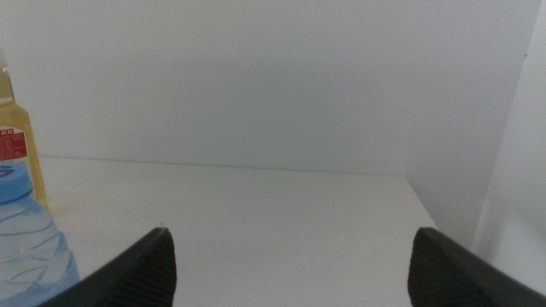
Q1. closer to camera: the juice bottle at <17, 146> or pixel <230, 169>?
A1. The juice bottle at <17, 146> is closer.

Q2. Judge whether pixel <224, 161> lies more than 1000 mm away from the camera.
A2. No

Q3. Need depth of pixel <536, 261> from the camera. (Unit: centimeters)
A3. I'd say 52.4 cm.

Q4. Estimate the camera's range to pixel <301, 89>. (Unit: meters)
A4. Roughly 0.623 m.

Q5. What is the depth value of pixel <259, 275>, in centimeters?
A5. Roughly 40.3 cm from the viewpoint.

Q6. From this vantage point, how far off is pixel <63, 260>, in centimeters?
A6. 25.8 cm.

